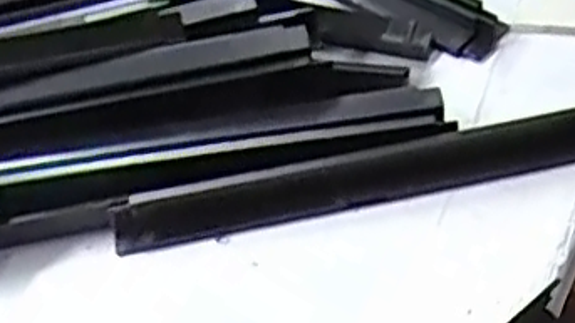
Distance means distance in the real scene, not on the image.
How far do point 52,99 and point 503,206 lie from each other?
0.644 feet

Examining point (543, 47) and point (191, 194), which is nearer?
point (191, 194)

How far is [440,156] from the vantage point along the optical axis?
0.403 metres

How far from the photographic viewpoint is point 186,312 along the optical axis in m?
0.398

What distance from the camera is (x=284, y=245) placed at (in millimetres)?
403

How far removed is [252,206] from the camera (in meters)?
0.410

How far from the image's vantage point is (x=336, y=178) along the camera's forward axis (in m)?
0.406

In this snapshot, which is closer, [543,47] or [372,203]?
[372,203]

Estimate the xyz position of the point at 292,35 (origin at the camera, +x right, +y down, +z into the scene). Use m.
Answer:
(0.002, -0.054, 0.428)

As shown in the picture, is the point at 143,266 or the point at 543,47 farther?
the point at 543,47

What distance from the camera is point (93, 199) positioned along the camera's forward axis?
0.417 metres

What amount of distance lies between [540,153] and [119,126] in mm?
182

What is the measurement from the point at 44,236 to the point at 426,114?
0.168 m

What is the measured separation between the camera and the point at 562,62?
18.20 inches

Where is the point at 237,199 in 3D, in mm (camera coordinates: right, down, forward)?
(-21, 16, 409)

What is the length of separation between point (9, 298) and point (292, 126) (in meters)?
0.136

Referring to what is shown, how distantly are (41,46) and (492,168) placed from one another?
7.81 inches

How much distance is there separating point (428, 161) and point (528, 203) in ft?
0.155

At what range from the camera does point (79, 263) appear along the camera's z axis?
41.5 centimetres

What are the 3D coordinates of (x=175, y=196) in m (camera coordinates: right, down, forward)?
(-0.046, 0.015, 0.410)
